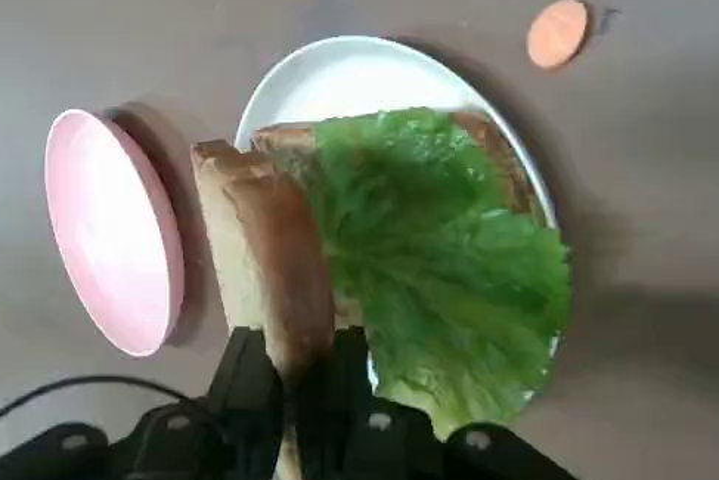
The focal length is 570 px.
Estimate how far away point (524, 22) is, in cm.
20.4
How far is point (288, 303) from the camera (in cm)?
12.6
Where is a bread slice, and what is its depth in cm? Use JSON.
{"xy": [273, 275], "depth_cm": 12.6}
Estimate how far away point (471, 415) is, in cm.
21.3
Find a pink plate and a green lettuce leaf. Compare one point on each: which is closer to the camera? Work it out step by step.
Pink plate: at (112, 216), depth ≈ 47.1 cm
Green lettuce leaf: at (459, 282), depth ≈ 20.2 cm
Depths: 20.2 < 47.1
Closer to the camera: green lettuce leaf
